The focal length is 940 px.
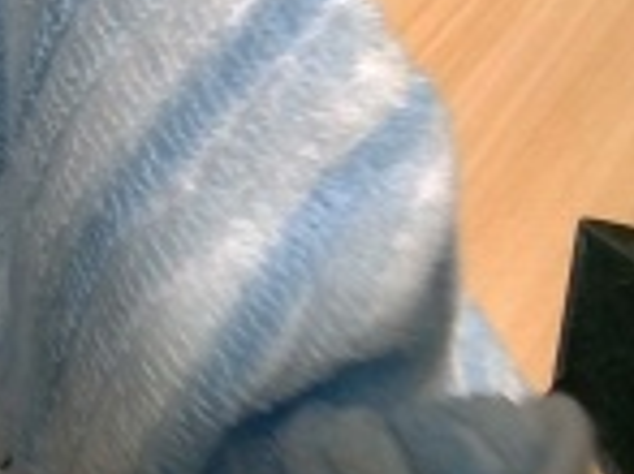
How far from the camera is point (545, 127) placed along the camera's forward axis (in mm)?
257

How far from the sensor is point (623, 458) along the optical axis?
0.313 ft

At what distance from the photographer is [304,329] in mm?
89

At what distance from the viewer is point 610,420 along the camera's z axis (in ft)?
0.320

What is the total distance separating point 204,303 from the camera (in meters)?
0.088

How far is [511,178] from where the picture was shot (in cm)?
24.5

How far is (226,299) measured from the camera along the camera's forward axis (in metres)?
0.088

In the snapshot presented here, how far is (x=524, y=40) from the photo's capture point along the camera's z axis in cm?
26.4

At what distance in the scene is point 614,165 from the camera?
0.871ft
